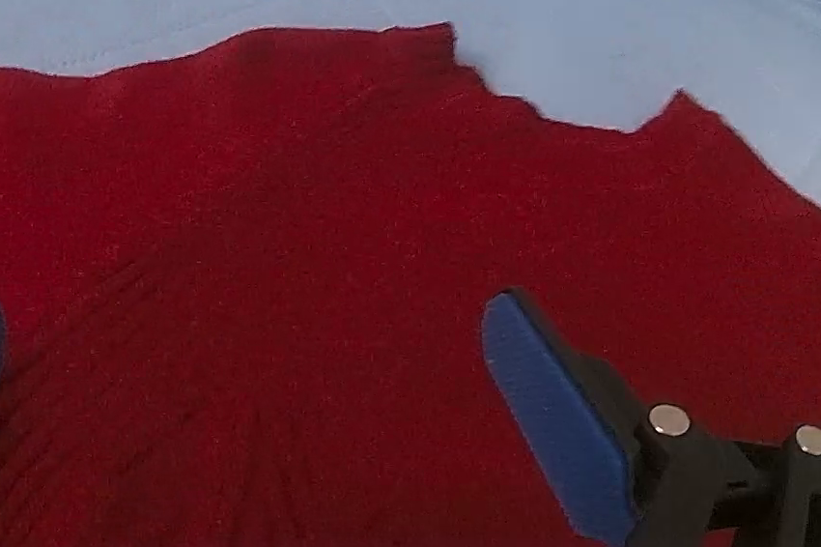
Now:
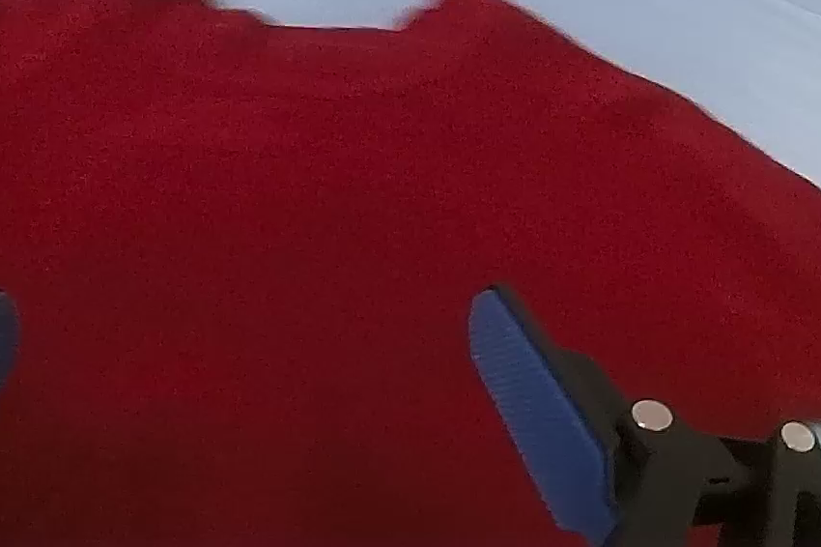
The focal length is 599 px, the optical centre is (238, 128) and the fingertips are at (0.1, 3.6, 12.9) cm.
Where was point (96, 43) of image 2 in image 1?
[374, 105]
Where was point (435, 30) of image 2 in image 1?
[672, 143]
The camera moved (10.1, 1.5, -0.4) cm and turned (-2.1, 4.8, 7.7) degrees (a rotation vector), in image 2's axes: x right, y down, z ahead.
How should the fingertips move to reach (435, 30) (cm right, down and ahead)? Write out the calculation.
Same point in image 1: (672, 143)
Lens distortion: too large to triangulate
Estimated depth ≈ 26.1 cm
Right of the camera ≈ 9.0 cm
Down from the camera ≈ -4.5 cm
From the fingertips = (right, down, depth) − fingertips = (9.0, -4.5, 26.1) − (0.1, 3.6, 12.9) = (8.9, -8.1, 13.2) cm
Between the fingers? no
